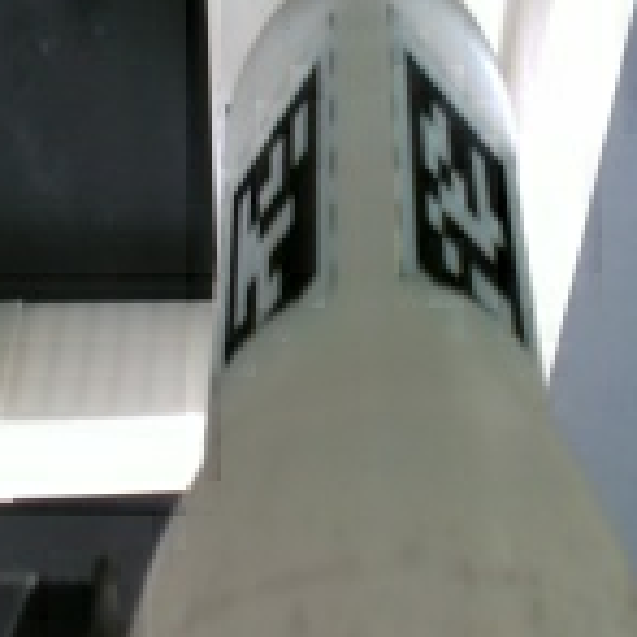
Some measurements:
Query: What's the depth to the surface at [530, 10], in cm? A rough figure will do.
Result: ~18 centimetres
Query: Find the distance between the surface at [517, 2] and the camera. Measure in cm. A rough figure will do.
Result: ~18 centimetres
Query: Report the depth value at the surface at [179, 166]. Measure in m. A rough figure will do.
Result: ~0.21 metres
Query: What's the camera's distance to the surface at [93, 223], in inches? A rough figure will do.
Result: ~9 inches
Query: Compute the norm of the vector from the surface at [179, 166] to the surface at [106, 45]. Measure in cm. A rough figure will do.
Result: ~3 centimetres
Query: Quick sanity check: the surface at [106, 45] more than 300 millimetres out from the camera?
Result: no
